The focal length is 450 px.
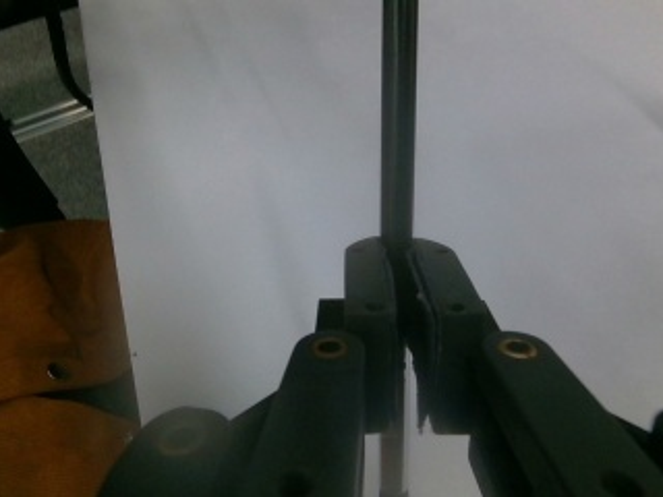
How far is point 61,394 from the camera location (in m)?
0.272

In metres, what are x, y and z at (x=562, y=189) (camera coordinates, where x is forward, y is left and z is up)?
(0.241, -0.128, 0.033)

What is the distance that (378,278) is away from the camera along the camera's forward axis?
82 millimetres

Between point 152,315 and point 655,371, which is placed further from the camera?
point 152,315

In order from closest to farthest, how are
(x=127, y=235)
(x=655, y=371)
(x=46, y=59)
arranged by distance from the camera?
(x=655, y=371), (x=127, y=235), (x=46, y=59)

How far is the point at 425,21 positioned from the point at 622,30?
0.435 feet

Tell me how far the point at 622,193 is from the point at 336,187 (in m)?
0.158

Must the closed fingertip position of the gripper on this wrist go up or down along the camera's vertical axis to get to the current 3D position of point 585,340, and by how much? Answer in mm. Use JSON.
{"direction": "down", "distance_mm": 37}

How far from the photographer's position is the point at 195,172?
274mm

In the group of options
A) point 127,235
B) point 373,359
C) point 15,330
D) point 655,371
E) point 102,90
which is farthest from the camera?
point 102,90

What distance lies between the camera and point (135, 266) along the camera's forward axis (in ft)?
0.815

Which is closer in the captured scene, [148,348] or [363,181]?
[148,348]

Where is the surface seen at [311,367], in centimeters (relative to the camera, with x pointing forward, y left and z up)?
(6.4, 0.3, -1.7)

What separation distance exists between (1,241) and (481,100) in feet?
1.320

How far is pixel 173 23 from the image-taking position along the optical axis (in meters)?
0.341

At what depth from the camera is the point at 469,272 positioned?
22.6 cm

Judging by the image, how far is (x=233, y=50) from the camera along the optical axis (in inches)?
12.63

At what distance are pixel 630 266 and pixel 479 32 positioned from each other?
0.187m

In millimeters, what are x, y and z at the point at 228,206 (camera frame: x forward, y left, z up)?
(261, 58, 24)

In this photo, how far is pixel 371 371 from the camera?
0.243ft

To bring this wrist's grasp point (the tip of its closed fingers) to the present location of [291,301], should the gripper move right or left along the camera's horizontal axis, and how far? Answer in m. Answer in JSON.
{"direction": "left", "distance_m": 0.035}

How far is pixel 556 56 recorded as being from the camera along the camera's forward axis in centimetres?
28.6

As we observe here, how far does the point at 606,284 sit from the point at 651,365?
4.1 cm

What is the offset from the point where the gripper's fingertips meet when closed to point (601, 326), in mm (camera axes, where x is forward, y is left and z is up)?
(94, -113, -31)

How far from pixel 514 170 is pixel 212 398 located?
0.200 metres

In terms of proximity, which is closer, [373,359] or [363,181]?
[373,359]

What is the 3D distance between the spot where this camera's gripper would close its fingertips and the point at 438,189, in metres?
0.151
